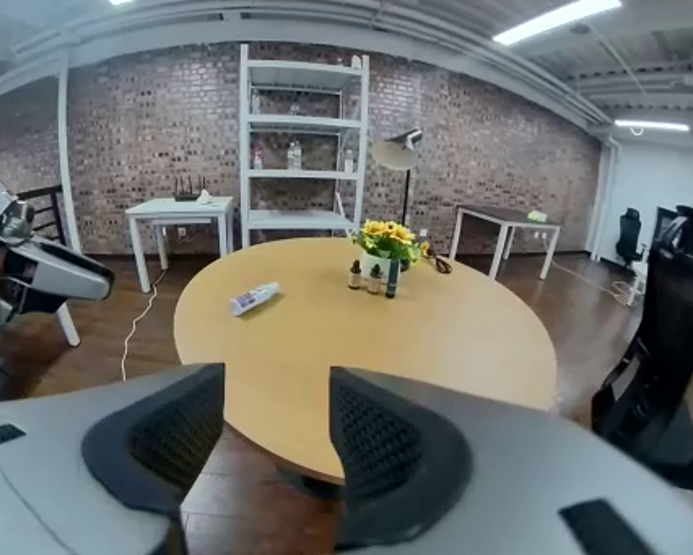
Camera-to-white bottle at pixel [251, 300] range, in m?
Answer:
Roughly 0.52 metres.
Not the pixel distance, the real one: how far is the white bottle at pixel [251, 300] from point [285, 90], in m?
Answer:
Roughly 2.40 metres.
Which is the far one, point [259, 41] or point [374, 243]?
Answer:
Point [259, 41].
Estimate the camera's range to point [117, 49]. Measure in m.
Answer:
Roughly 1.13 metres.
